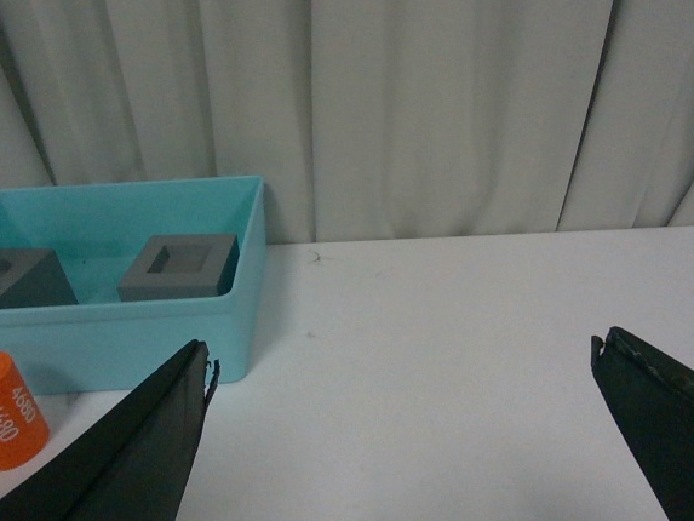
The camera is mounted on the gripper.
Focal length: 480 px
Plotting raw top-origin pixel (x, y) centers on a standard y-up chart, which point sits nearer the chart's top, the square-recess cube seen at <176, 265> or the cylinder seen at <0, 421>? the cylinder
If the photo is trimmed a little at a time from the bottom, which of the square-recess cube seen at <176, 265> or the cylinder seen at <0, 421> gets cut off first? the cylinder
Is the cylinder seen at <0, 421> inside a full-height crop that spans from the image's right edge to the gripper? no
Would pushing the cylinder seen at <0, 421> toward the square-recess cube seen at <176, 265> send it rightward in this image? yes
